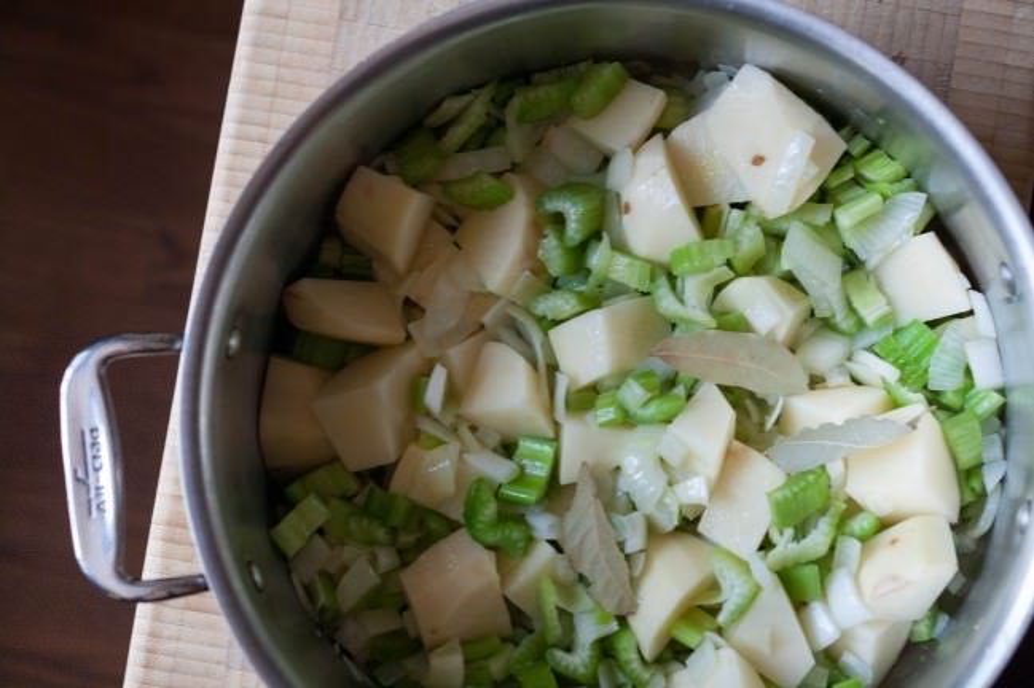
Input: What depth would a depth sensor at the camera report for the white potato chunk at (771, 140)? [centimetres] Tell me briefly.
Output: Roughly 61.5 cm.
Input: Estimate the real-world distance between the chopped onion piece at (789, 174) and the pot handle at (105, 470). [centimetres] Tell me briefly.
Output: Roughly 25.0 cm in a straight line.
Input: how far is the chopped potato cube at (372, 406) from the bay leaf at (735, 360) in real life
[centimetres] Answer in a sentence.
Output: That's roughly 12.7 cm.
